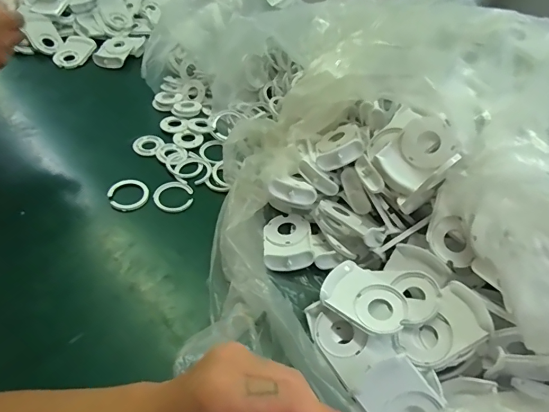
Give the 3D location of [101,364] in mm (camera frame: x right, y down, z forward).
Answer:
(-173, 159, 404)

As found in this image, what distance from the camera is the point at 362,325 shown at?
39.8cm

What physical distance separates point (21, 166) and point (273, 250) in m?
0.38

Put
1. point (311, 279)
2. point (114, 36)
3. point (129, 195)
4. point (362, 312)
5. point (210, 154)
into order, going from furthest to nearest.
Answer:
point (114, 36) > point (210, 154) > point (129, 195) > point (311, 279) > point (362, 312)

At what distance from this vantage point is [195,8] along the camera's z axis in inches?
26.71

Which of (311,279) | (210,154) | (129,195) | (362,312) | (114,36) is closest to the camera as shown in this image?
(362,312)

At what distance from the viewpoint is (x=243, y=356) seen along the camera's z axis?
25.5 cm

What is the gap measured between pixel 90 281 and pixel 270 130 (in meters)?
0.30

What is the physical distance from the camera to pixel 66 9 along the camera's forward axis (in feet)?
2.60

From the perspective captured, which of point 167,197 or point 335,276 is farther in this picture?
point 167,197

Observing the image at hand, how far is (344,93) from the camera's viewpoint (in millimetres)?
479

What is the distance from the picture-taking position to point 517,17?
1.801 ft

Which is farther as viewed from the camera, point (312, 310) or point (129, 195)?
point (129, 195)

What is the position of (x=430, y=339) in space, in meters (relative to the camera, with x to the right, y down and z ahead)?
(0.146, 0.126, 0.391)

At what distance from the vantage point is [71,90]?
0.71 meters

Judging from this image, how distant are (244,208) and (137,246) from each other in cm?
13.6

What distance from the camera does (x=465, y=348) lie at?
1.208 feet

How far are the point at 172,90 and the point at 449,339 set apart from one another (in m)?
0.57

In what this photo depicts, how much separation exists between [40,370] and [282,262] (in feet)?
0.88

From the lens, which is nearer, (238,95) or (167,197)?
(167,197)

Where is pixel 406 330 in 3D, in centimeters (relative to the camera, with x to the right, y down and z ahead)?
(12.8, 12.0, 40.3)

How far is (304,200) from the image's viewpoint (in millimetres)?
494

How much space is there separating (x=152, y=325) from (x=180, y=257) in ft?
0.29
